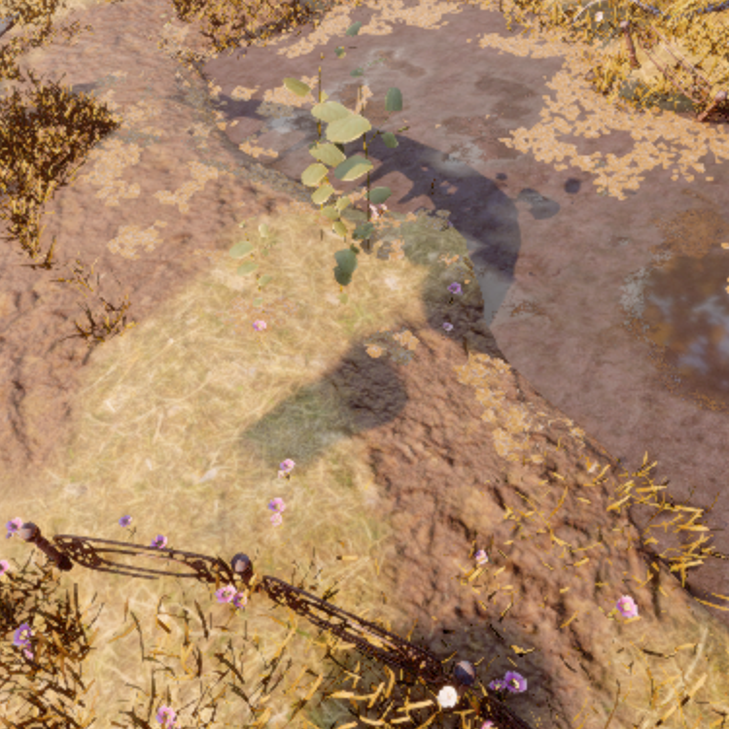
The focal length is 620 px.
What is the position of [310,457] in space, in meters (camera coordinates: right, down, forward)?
(-0.62, 1.03, 6.91)

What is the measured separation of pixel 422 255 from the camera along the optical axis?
9381mm

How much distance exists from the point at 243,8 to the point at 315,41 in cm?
198

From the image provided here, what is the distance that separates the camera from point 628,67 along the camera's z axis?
40.2 feet

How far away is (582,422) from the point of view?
7.55 m

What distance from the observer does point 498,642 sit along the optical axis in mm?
5966

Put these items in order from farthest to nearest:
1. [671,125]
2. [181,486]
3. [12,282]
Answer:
[671,125], [12,282], [181,486]

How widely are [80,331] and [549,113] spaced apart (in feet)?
30.3

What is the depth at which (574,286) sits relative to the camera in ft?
29.5

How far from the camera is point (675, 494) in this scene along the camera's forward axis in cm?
692

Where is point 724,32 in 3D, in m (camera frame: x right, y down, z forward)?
(6.65, -6.17, 11.63)

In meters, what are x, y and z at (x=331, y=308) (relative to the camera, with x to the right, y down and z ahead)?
(-0.47, -0.79, 8.67)

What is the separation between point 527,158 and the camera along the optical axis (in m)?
11.0

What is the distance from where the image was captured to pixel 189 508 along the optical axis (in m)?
6.46

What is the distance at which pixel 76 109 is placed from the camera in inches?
450

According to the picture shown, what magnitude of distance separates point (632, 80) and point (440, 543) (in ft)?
33.7

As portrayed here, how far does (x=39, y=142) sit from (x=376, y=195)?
6610 millimetres

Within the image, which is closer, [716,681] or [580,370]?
[716,681]

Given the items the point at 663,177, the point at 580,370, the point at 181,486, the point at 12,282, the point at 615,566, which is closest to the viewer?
the point at 615,566

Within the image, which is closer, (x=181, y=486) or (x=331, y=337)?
(x=181, y=486)

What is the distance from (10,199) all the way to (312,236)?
5076mm

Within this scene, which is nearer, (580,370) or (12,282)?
(580,370)

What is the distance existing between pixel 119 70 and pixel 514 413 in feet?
36.5
